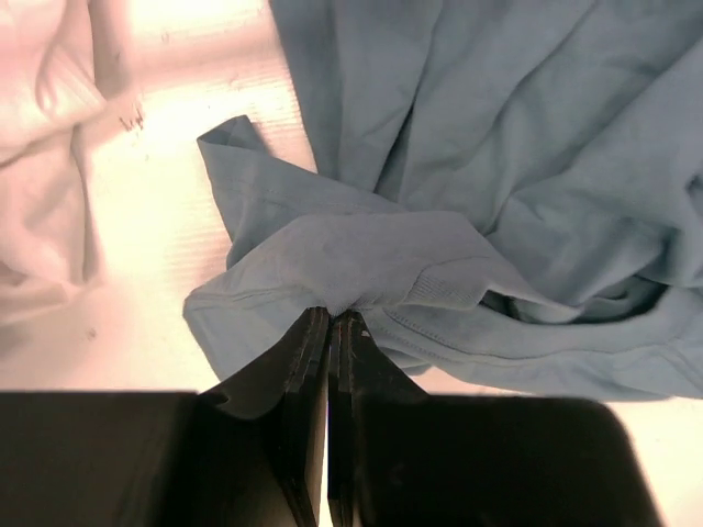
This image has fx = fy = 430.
Query: How far is the t-shirt @ [363, 264] from me, looking through this camera?
(A) 10.1 cm
(B) 17.4 cm
Result: (B) 17.4 cm
Query: Of the two, the spot at [85, 416] and the spot at [586, 328], which one is farther back?
(A) the spot at [586, 328]
(B) the spot at [85, 416]
Result: (A) the spot at [586, 328]
Query: Where along the depth axis is the spot at [142, 259], counting from the camera?
(A) 26.6 cm
(B) 94.6 cm
(C) 178.3 cm
(D) 50.2 cm
Result: (A) 26.6 cm
Query: Okay, the spot at [673, 427] versus the spot at [659, 242]: which one's closer to the camera?
(A) the spot at [673, 427]
(B) the spot at [659, 242]
Result: (B) the spot at [659, 242]
Query: Estimate how far from the lens the spot at [218, 223] is.
(A) 43.2 cm
(B) 71.0 cm
(C) 26.3 cm
Result: (C) 26.3 cm
Query: Find the real distance, not the image one, between the spot at [586, 328] and the t-shirt @ [363, 264].
(A) 12.3 cm
(B) 26.9 cm
Result: (A) 12.3 cm
Query: What is the distance between the camera and the spot at [143, 182]?
(A) 41.2 cm
(B) 25.6 cm
Result: (B) 25.6 cm
